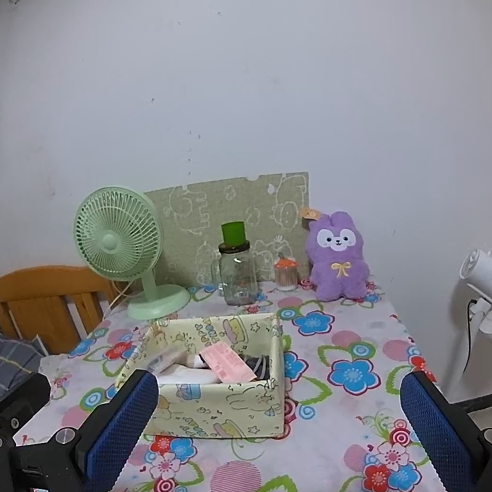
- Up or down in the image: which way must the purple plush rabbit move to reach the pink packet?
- Down.
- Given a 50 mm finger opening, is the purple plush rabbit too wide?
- Yep.
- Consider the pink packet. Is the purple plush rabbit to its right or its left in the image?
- Right.
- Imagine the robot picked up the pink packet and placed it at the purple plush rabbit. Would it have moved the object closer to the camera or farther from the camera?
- Farther.
